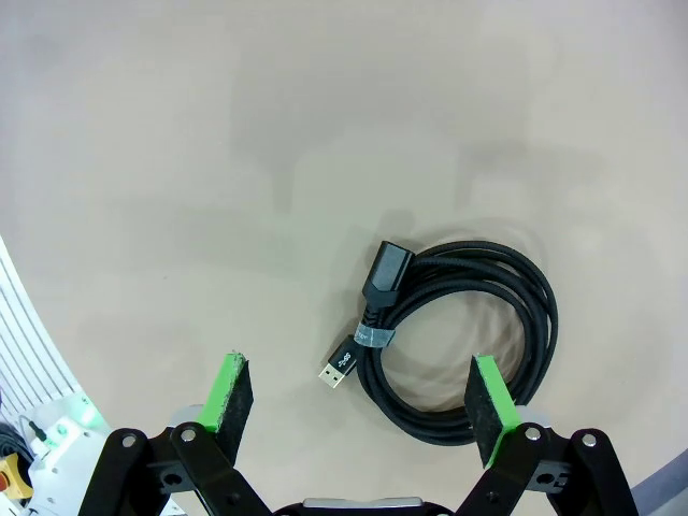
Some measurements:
The point at (611, 59) lies at roughly 18cm from the camera.
In camera coordinates, the point at (255, 88) has a depth of 19cm.
The point at (215, 303) is at a depth of 22cm.
Of the point at (443, 49) and the point at (616, 305), the more distant from the viewpoint is the point at (616, 305).
When the point at (356, 44) and the point at (344, 441) are compared by distance to the camera, the closer is the point at (356, 44).
